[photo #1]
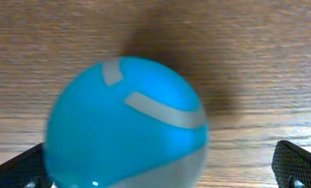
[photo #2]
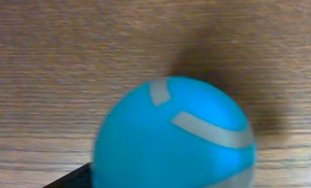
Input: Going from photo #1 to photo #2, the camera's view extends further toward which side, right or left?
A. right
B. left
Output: B. left
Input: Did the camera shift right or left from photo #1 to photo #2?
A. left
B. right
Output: A. left
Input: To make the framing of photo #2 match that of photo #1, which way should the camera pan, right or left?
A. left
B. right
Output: B. right
